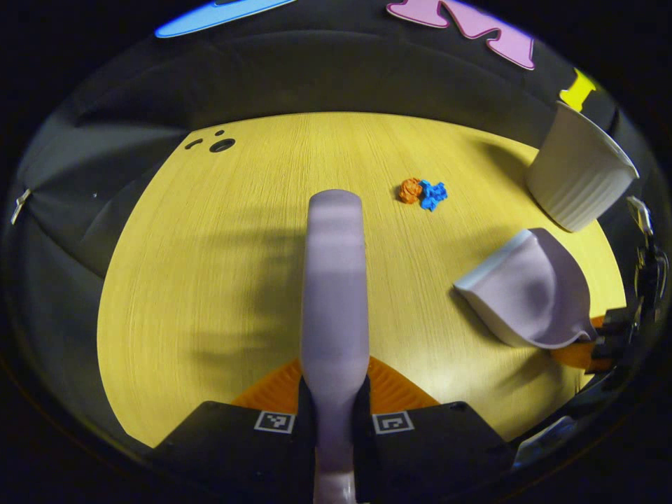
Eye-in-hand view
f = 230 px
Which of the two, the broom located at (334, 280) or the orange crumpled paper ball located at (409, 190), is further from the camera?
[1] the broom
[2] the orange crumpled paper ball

[2] the orange crumpled paper ball

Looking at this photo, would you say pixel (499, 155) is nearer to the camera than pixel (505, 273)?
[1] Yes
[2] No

[2] No

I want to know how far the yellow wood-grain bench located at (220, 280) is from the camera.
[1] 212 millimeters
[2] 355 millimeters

[1] 212 millimeters

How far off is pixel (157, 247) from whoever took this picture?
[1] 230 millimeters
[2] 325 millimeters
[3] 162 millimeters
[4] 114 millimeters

[1] 230 millimeters

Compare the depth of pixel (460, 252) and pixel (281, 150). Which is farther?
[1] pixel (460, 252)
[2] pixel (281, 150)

[2] pixel (281, 150)

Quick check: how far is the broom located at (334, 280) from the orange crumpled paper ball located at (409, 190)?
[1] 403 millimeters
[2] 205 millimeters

[2] 205 millimeters

